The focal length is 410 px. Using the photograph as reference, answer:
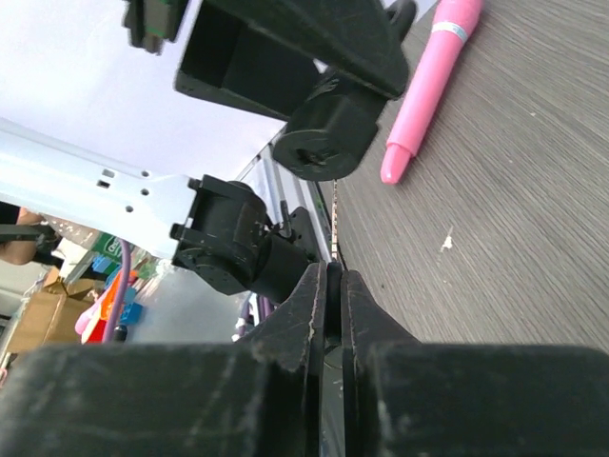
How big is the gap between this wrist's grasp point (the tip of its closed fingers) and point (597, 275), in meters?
0.19

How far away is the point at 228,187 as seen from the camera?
0.38 meters

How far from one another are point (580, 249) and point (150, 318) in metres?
0.66

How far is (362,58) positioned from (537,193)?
217 millimetres

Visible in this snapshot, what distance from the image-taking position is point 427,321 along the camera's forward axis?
0.31 m

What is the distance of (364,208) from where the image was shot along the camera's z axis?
1.427 feet

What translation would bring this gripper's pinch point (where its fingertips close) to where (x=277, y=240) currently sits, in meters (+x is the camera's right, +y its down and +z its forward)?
(-0.037, -0.006, 0.264)

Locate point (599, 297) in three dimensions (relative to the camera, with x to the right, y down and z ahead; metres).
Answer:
(0.177, 0.042, 0.230)

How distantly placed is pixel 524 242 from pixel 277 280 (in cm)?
22.7

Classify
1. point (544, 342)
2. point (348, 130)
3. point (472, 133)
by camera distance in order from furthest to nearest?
point (472, 133) → point (544, 342) → point (348, 130)

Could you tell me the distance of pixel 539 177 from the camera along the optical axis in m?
0.30

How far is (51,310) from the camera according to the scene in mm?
2718

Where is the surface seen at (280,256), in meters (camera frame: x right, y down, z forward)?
(-0.023, 0.028, 0.408)

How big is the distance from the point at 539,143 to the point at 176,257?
1.015ft

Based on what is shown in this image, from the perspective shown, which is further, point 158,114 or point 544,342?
point 158,114

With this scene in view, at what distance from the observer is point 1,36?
21.26 inches

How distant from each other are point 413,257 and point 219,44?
239 mm

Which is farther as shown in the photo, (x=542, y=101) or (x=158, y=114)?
(x=158, y=114)

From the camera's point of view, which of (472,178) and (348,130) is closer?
(348,130)

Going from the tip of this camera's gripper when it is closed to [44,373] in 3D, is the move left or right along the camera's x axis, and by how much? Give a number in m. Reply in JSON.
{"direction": "left", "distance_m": 0.032}

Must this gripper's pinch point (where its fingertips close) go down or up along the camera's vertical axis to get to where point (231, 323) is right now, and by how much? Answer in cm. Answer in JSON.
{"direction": "down", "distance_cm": 10.1}

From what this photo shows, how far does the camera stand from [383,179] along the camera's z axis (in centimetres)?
40.4

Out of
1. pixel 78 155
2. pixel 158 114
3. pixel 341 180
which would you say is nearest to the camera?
pixel 78 155

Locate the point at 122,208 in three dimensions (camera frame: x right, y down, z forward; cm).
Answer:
(-14.2, -1.6, 33.7)

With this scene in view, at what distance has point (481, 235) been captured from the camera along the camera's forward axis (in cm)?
31.2

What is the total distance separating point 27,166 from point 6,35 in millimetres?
337

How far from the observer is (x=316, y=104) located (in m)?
0.15
